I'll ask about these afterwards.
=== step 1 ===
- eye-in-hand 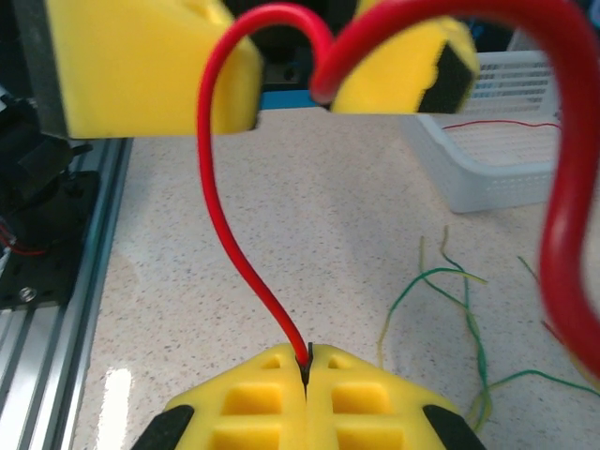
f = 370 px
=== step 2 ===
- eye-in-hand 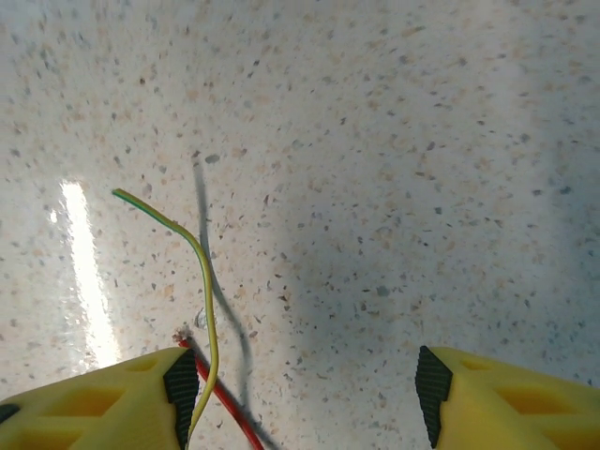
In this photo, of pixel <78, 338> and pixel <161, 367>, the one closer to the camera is pixel <161, 367>.
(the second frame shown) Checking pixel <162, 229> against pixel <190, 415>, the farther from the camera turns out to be pixel <162, 229>.
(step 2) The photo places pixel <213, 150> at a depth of 6 inches.
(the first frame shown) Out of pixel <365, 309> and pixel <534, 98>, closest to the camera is pixel <365, 309>.
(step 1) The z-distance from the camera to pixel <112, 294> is 15 inches.
